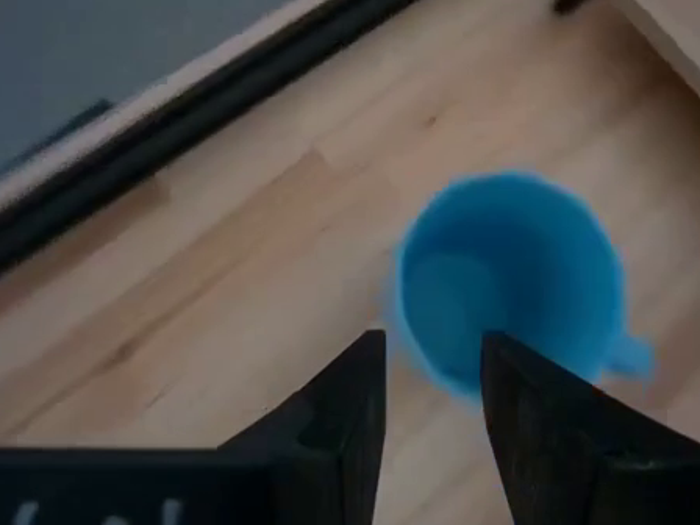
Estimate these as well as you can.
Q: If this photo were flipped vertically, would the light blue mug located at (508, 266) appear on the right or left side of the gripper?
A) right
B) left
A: A
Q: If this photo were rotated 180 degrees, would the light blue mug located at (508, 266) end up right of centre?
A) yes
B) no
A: B
